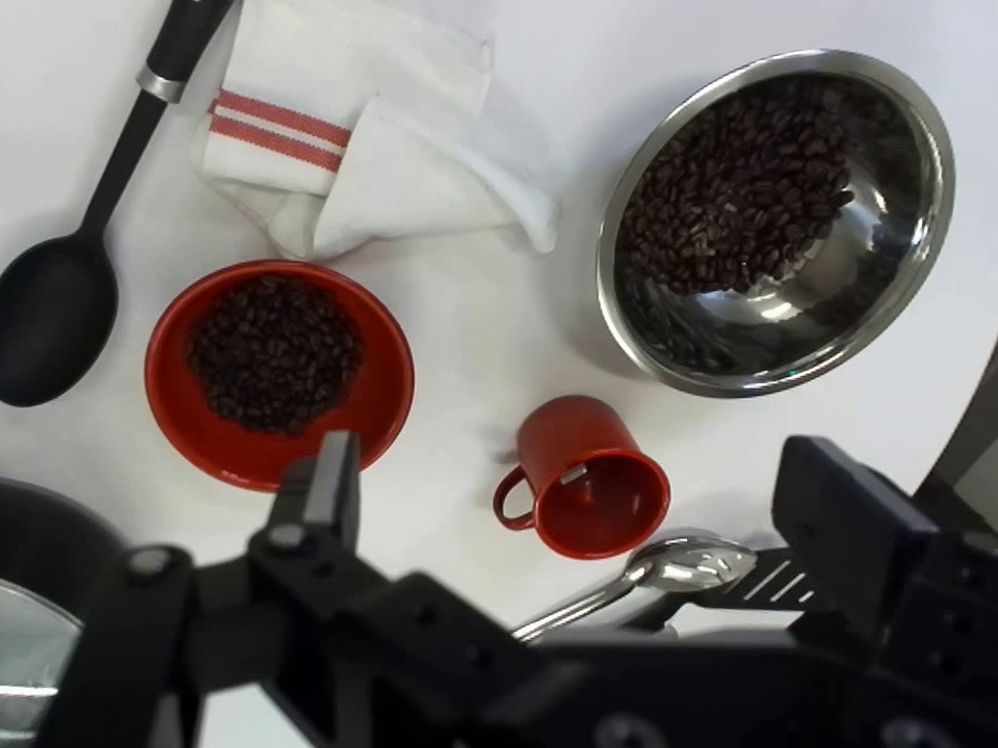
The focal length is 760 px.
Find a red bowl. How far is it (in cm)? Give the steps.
Pixel: (242, 455)
Edges: (150, 404), (406, 339)
Size in pixels = sqrt((406 - 150)**2 + (404 - 339)**2) = 264 px
Actual size ~ 16.1 cm
Distance from the camera = focal length * actual size / size in pixels = 760 * 16.1 / 264 = 46.3 cm
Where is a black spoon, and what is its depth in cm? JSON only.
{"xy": [49, 313], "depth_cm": 46.1}
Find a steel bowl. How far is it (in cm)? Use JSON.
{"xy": [728, 344], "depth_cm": 50.7}
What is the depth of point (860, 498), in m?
0.134
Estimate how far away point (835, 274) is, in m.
0.490
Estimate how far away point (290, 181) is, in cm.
42.9
